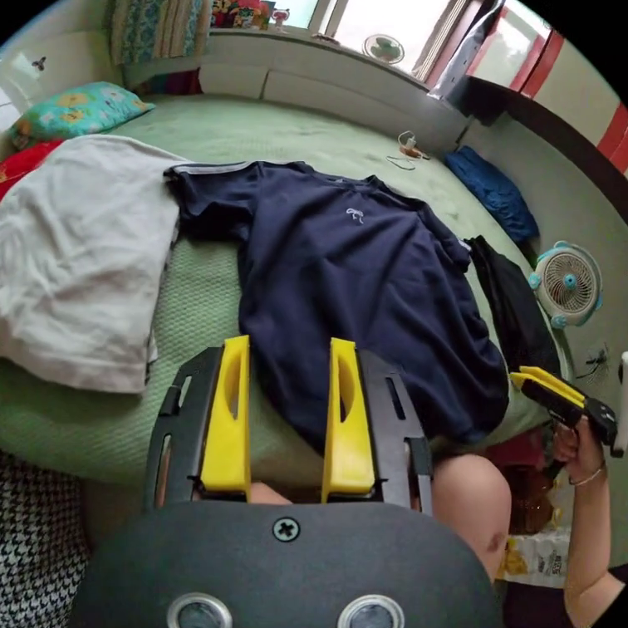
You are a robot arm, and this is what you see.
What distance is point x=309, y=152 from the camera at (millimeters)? 627 mm.
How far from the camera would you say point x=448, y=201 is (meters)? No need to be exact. 0.81 m.
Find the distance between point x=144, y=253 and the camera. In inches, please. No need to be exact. 9 in.
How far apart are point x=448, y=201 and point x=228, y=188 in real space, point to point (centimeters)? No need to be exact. 84 cm.
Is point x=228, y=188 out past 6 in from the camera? Yes.
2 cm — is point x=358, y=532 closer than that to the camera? No.
